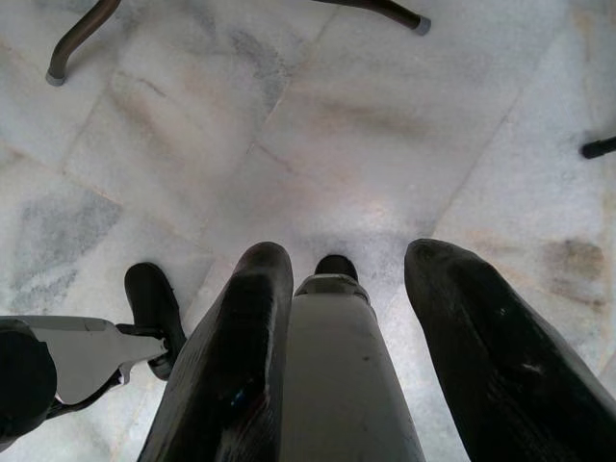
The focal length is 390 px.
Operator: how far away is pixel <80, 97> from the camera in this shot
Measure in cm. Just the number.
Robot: 67.8
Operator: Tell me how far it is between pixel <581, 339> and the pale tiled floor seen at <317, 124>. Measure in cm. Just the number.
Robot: 54.0
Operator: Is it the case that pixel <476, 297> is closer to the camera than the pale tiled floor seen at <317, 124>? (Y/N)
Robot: Y
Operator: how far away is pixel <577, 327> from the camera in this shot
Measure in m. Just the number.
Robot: 0.612
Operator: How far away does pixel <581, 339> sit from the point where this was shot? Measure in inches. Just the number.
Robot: 24.1
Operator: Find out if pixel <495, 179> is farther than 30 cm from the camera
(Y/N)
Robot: Y
